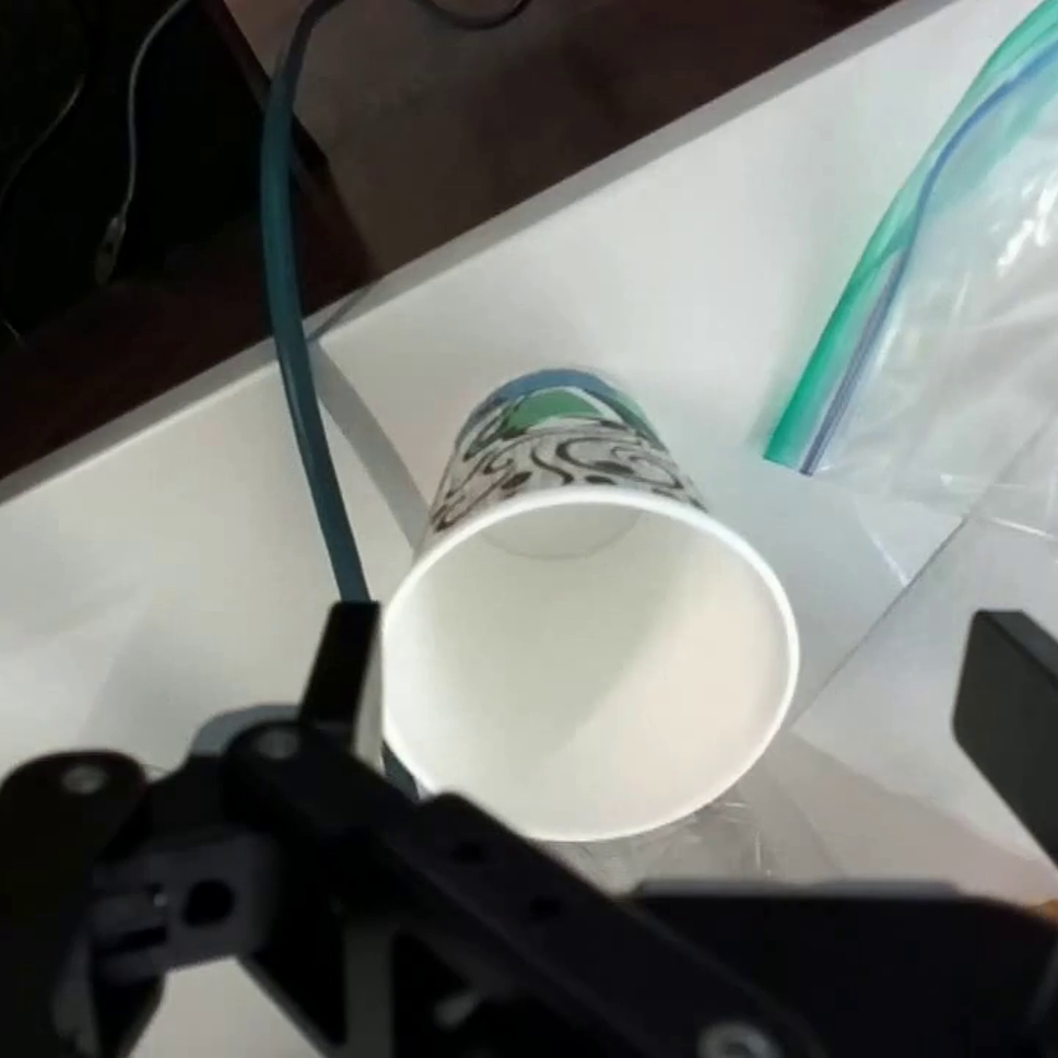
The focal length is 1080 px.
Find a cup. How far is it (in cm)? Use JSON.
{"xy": [592, 629], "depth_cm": 29.6}
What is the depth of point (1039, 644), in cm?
14.2
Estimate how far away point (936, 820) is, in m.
0.383
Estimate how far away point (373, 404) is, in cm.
31.3
